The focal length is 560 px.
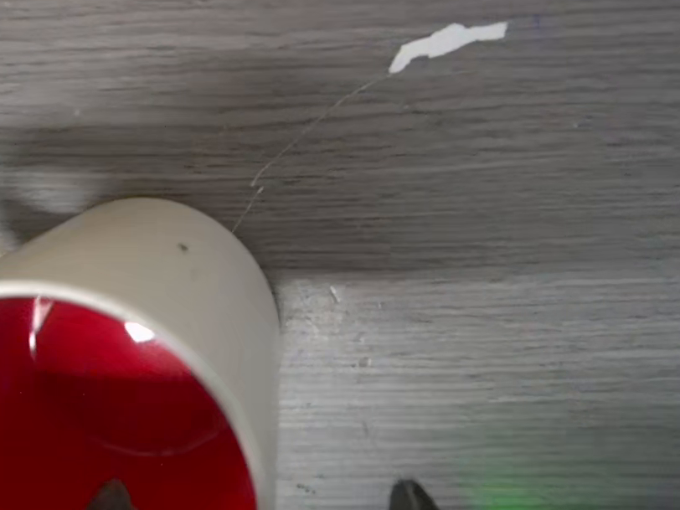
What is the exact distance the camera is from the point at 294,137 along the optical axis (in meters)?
0.17

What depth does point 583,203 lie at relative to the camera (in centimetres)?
18.1

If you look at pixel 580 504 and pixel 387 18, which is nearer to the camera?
pixel 387 18

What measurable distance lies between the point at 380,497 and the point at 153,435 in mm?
79

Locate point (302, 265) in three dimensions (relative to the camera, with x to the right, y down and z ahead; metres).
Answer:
(-0.013, 0.003, 0.180)

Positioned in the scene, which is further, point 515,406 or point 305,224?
point 515,406

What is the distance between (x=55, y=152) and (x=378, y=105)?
101 mm

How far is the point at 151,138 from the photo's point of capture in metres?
0.17

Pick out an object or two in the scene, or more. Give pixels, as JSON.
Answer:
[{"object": "cream ceramic red-lined mug", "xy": [156, 270]}]

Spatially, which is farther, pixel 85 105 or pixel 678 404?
pixel 678 404

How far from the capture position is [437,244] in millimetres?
181

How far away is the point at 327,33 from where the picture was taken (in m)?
0.16

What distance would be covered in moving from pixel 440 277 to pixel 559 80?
2.56 inches

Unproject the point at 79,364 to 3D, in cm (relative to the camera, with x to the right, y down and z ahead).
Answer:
(-8.5, 3.3, 17.6)

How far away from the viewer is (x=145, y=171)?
0.17 metres

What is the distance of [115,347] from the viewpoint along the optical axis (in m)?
0.18

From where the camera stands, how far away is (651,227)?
185 mm

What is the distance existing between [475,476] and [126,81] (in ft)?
0.54
